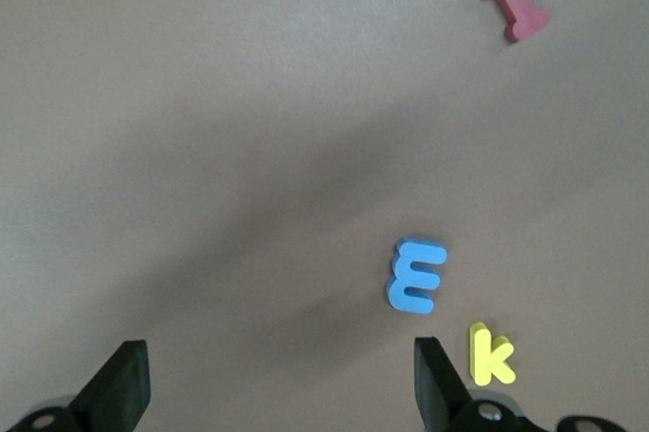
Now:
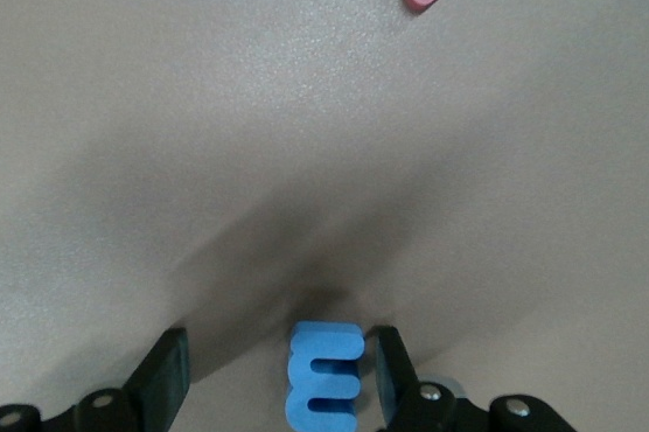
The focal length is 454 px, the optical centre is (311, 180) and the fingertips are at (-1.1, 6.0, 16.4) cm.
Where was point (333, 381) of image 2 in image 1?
[423, 277]
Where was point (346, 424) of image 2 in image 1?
[426, 305]
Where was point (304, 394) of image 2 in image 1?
[402, 283]
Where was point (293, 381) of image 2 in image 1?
[397, 274]
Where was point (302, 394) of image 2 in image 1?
[401, 283]
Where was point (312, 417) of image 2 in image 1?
[405, 299]
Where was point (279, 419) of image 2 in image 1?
[381, 299]
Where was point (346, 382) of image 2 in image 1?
[431, 278]
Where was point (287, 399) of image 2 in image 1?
[391, 286]
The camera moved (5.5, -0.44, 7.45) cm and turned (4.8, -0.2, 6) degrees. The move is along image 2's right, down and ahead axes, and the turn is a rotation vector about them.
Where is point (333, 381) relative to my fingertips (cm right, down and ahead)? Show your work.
Match in image 1: (423, 277)
Lens distortion: small
With the camera's turn undone = (423, 277) rotated by (-4.8, 0.2, -6) degrees = (439, 305)
Parallax in x = 439 - 333 = 106 px
Pixels from centre = 439 - 311 = 128 px
Depth = (focal length · move right - pixels from centre · move ahead) / parallax = (454 · 5.5 - 128 · 7.45) / 106 = (2497 - 953.6) / 106 = 1543.4 / 106 = 14.6 cm
Right of the camera = (x - centre x) · depth / focal length = (333 - 311) · 14.6 / 454 = 0.7 cm
Down from the camera = (y - centre y) · depth / focal length = (381 - 180) · 14.6 / 454 = 6.5 cm
Offset = (right, down, depth) - fingertips = (0.7, 6.5, 14.6) - (-1.1, 6.0, 16.4) = (1.8, 0.5, -1.8) cm
Would closing now pinch that exact spot? yes
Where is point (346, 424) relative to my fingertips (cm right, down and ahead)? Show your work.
Match in image 1: (426, 305)
Lens distortion: small
With the camera's turn undone = (426, 305) rotated by (-4.8, 0.2, -6) degrees = (446, 334)
Parallax in x = 446 - 346 = 100 px
Pixels from centre = 446 - 311 = 135 px
Depth = (focal length · move right - pixels from centre · move ahead) / parallax = (454 · 5.5 - 135 · 7.45) / 100 = (2497 - 1005.75) / 100 = 1491.25 / 100 = 14.9 cm
Right of the camera = (x - centre x) · depth / focal length = (346 - 311) · 14.9 / 454 = 1.1 cm
Down from the camera = (y - centre y) · depth / focal length = (424 - 180) · 14.9 / 454 = 8.0 cm
Offset = (right, down, depth) - fingertips = (1.1, 8.0, 14.9) - (-1.1, 6.0, 16.4) = (2.2, 2.0, -1.5) cm
Would closing now pinch that exact spot? no
